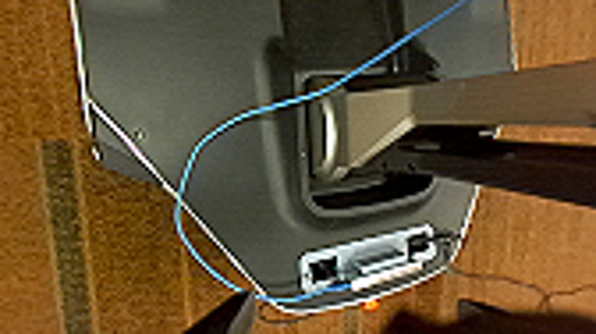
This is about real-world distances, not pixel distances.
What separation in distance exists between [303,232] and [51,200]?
50.0cm

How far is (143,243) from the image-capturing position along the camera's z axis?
0.66m

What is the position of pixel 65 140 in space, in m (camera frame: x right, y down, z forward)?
(-0.426, -0.049, 0.589)

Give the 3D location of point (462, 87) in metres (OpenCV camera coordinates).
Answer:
(0.112, -0.054, 0.218)

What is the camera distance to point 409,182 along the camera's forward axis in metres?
0.49

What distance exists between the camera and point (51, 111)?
0.58 metres

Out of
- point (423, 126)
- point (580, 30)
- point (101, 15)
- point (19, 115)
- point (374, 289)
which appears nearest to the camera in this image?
point (423, 126)

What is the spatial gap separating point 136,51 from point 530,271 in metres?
1.31

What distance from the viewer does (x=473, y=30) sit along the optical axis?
52.7 cm

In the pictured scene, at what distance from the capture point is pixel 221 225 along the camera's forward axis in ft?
1.23

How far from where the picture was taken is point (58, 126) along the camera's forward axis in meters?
0.58

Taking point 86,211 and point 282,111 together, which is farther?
point 86,211

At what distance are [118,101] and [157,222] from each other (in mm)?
378

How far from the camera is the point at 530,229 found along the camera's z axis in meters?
1.06

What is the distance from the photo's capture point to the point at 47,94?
57.0 cm

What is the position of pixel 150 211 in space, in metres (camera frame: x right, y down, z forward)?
(-0.300, 0.090, 0.656)

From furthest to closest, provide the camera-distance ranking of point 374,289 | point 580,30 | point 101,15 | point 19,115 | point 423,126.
point 580,30, point 19,115, point 374,289, point 101,15, point 423,126

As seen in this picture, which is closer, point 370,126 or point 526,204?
point 370,126

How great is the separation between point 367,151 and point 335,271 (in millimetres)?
197

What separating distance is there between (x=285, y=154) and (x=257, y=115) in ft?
0.19

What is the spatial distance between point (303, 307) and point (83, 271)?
18.94 inches

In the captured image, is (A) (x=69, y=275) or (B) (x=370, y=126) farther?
(A) (x=69, y=275)

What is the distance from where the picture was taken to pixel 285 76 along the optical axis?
0.38 m
